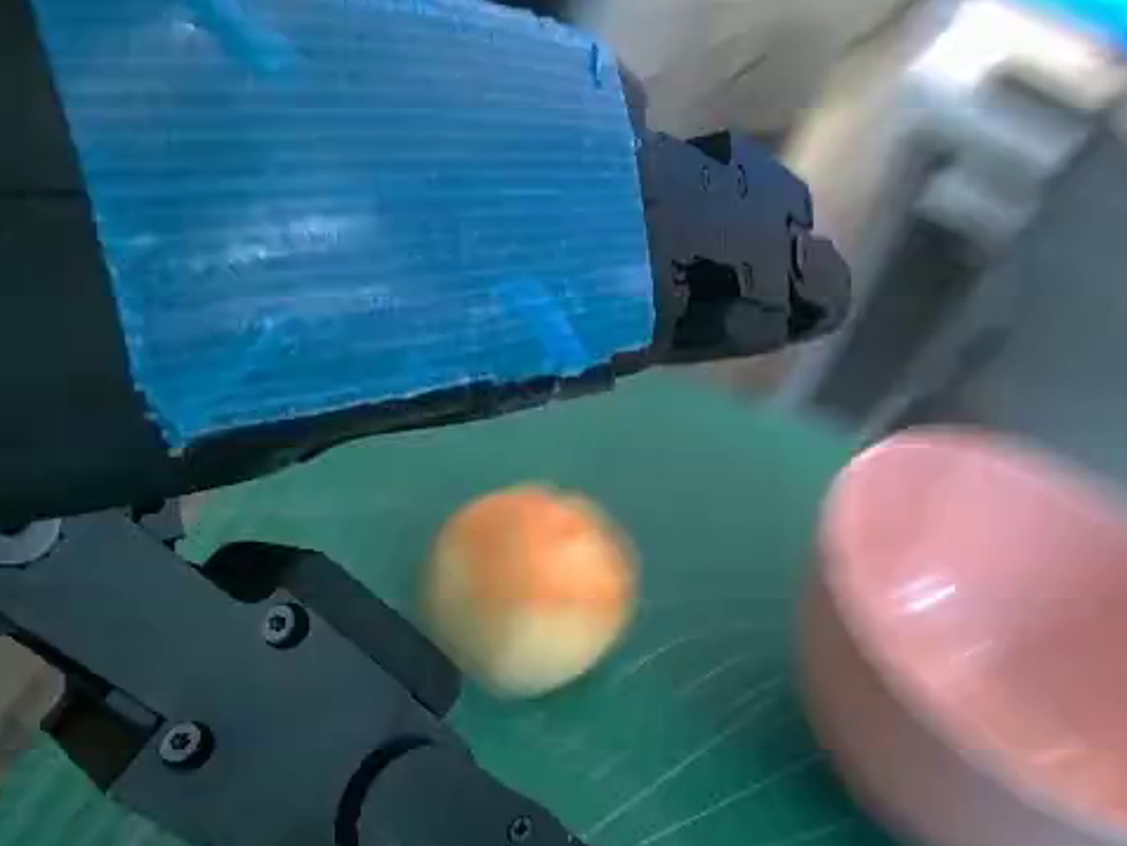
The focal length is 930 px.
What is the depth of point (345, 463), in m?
0.39
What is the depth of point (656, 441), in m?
0.47
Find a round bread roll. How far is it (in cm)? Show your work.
Position in the image: (526, 592)
Edges: (456, 514), (600, 657)
Span in the image = √((600 - 456)² + (657 - 514)²) = 203 px
Real span ≈ 7.2 cm
Depth = focal length × real span / span in the image = 930 × 7.2 / 203 = 33.0 cm
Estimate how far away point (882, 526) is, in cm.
38.3
